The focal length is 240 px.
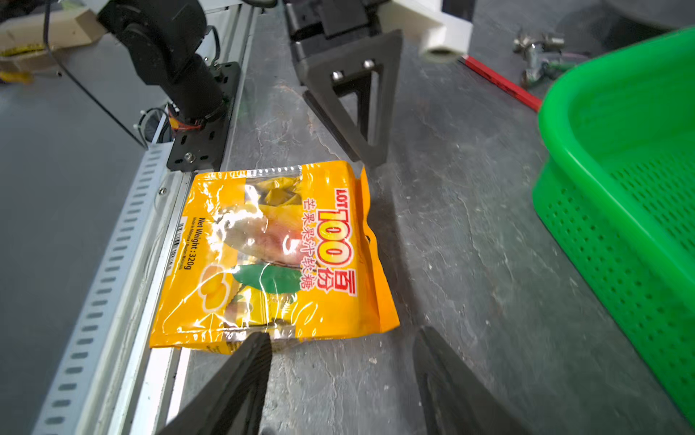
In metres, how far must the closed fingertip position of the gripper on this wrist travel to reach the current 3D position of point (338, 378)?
0.123

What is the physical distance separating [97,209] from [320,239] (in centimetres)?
32.1

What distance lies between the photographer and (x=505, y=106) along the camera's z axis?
29.8 centimetres

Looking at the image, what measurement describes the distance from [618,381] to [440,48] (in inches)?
10.19

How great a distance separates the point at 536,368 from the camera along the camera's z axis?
0.180m

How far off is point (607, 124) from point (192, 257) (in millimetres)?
361

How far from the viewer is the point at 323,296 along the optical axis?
0.168 m

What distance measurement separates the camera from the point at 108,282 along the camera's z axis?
0.261 metres

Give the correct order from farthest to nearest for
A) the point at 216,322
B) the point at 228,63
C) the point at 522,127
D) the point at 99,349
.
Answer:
1. the point at 228,63
2. the point at 522,127
3. the point at 99,349
4. the point at 216,322

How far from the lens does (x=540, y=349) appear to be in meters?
0.185

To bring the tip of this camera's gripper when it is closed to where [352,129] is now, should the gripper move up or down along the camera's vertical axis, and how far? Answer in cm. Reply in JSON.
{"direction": "up", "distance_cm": 10.5}

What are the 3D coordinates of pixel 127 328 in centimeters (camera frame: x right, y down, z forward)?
(-21.0, 10.7, 23.7)

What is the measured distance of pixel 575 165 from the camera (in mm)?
144

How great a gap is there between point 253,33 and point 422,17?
1.336 ft

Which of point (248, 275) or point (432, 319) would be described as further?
point (432, 319)

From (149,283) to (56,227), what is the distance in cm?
17.2

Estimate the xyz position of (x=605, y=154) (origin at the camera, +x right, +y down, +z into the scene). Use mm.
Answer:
(259, -52, 238)

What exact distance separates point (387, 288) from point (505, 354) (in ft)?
0.345

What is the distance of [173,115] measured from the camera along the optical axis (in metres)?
0.330

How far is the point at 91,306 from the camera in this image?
25.1 cm

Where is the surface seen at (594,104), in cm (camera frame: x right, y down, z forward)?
(20.1, -7.9, 19.3)

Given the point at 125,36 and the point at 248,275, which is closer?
the point at 248,275

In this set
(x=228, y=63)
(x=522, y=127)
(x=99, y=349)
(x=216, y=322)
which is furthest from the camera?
(x=228, y=63)

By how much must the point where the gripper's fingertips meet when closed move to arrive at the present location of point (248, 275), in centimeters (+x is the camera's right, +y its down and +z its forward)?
(-6.9, -0.7, 8.3)

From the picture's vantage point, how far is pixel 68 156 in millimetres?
364

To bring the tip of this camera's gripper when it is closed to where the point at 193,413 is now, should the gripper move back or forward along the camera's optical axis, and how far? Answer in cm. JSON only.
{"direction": "back", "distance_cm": 4.1}

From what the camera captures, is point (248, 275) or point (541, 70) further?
point (541, 70)
